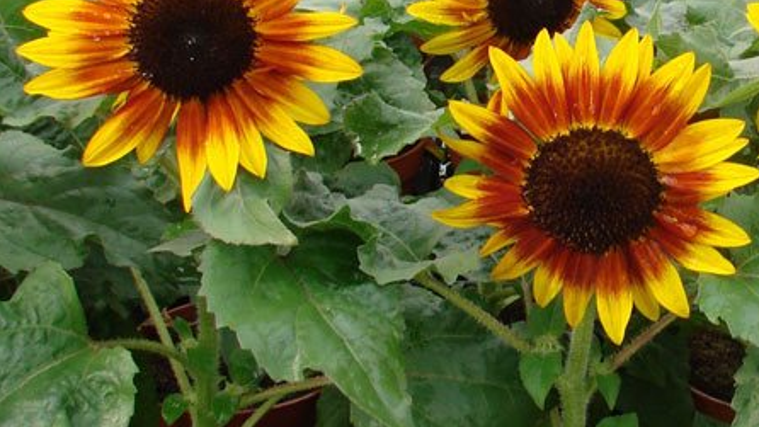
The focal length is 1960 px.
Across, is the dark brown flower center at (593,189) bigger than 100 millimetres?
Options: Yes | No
No
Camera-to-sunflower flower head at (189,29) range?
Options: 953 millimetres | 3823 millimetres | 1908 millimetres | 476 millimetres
953 millimetres
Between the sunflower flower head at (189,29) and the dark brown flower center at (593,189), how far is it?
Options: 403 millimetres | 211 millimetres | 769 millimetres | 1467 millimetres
211 millimetres
